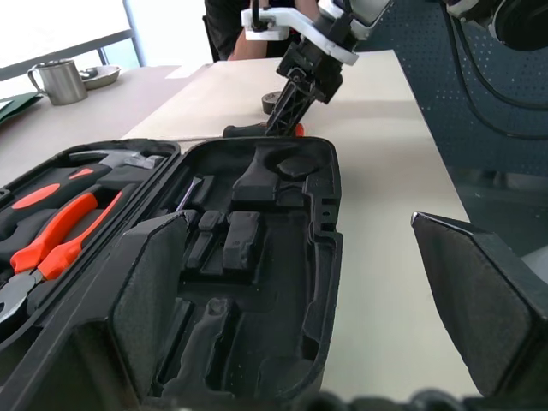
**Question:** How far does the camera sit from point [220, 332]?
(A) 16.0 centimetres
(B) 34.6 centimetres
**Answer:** (A) 16.0 centimetres

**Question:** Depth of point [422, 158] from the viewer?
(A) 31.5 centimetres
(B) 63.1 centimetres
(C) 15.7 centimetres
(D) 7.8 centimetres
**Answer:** (A) 31.5 centimetres

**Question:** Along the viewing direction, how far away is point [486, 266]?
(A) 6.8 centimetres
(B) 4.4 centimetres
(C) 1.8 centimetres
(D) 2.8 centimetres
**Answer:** (A) 6.8 centimetres

